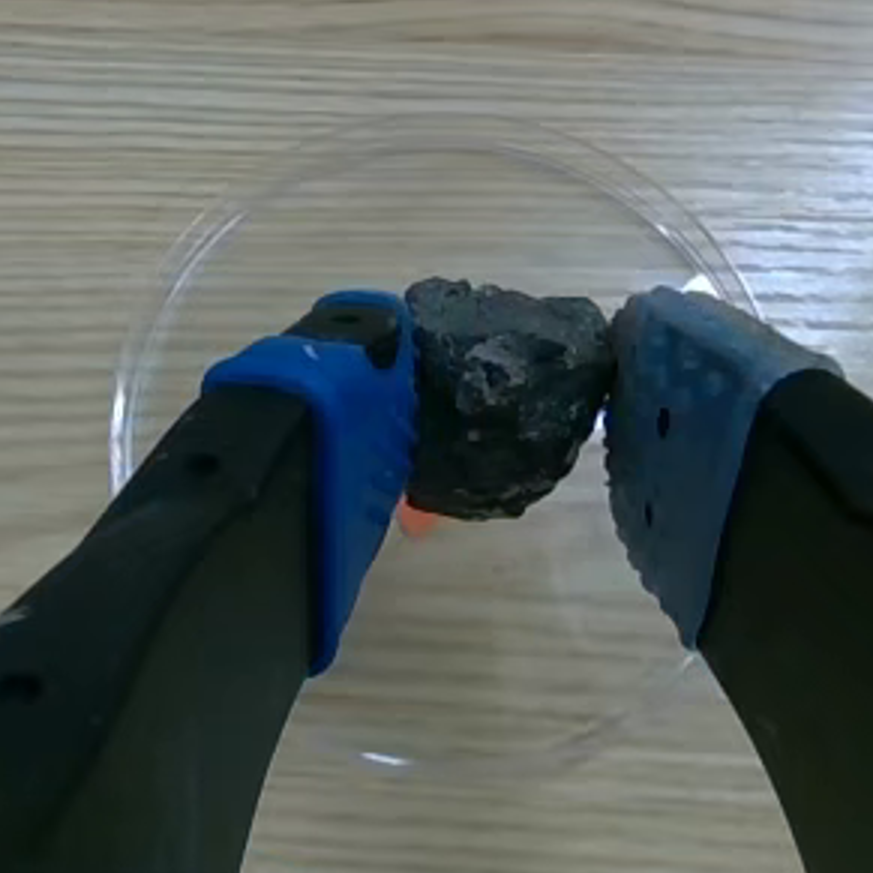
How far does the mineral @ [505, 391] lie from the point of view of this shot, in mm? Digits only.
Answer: 145
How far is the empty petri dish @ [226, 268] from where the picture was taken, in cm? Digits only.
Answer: 18.2
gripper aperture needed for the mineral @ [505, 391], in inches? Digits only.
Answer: 0.9
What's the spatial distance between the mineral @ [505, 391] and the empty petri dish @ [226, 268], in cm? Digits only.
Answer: 5.8
